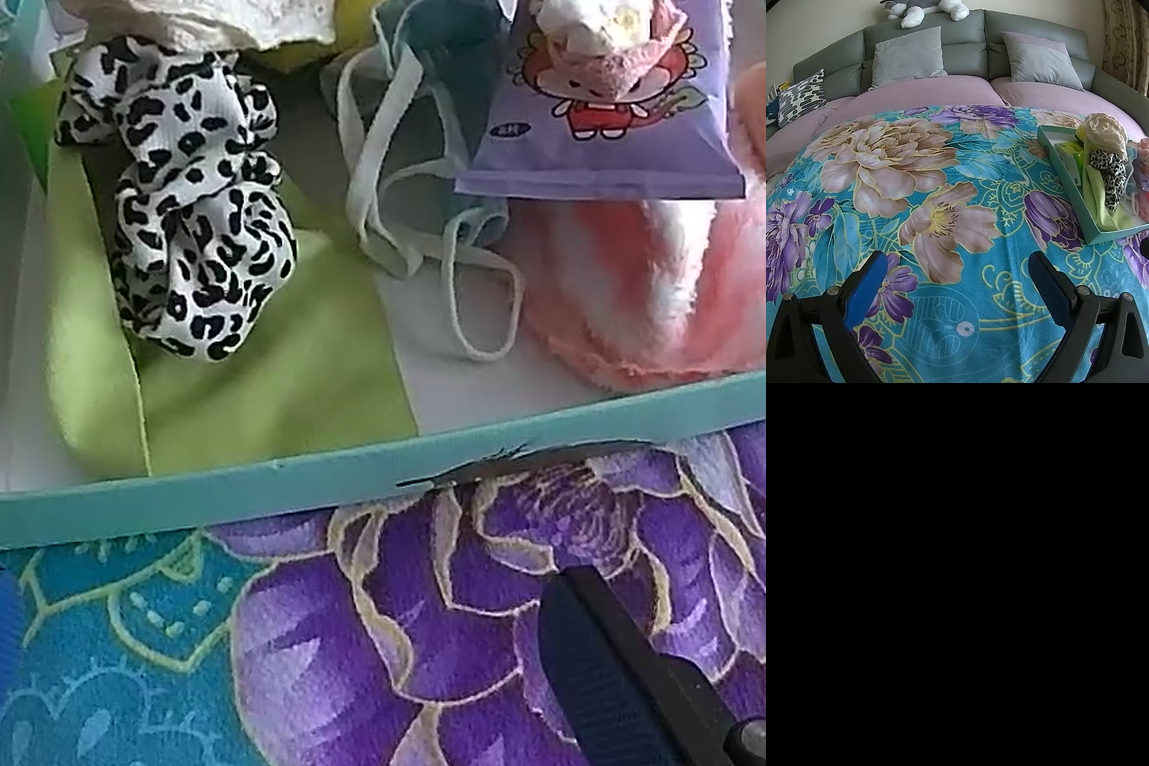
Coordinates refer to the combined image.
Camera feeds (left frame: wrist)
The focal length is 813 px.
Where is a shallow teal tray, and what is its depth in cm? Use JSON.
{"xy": [468, 459], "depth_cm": 16.8}
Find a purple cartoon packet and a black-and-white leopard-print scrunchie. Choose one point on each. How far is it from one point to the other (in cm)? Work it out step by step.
Purple cartoon packet: pixel (608, 116), depth ≈ 16.3 cm
Black-and-white leopard-print scrunchie: pixel (186, 202), depth ≈ 17.6 cm
Gap across the image ≈ 9.5 cm
Depth gap = 17.6 − 16.3 = 1.3 cm
Distance = √(gap across the image² + depth gap²) = √(9.5² + 1.3²) = 9.6 cm
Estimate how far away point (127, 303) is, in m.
0.19
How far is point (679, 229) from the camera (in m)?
0.17
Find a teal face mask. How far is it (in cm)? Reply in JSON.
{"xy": [422, 30], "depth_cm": 18.8}
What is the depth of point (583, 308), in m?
0.19
